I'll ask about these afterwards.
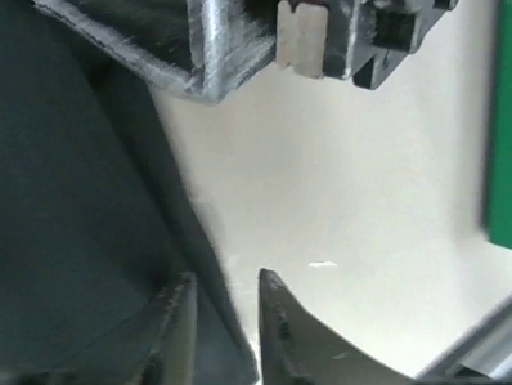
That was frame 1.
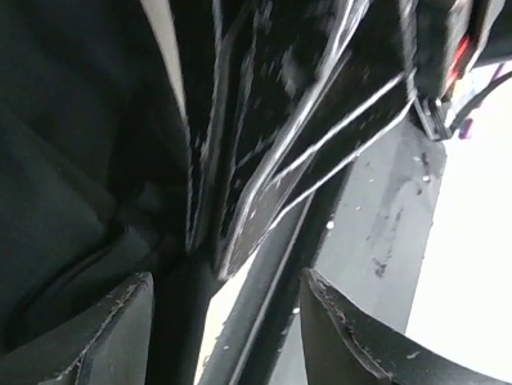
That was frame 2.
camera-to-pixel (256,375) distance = 22 centimetres.
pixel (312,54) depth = 10 centimetres.
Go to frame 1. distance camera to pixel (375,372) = 8 centimetres.
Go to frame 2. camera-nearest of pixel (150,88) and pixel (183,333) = Pixel (183,333).
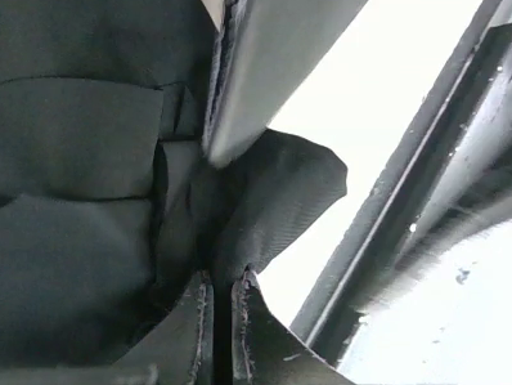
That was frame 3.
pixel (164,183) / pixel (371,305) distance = 14 centimetres.
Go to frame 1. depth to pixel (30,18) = 13 centimetres.
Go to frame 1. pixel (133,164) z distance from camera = 16 centimetres.
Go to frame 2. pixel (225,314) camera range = 21 centimetres.
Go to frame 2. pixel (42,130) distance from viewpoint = 14 centimetres.
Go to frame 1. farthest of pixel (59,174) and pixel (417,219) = Pixel (417,219).
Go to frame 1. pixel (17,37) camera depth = 13 centimetres.
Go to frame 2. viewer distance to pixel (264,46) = 10 centimetres.
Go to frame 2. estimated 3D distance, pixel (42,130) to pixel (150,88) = 4 centimetres.
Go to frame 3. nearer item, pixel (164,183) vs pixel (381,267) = Pixel (164,183).
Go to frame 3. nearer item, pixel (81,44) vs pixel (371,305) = Pixel (81,44).
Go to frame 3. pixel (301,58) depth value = 13 centimetres.
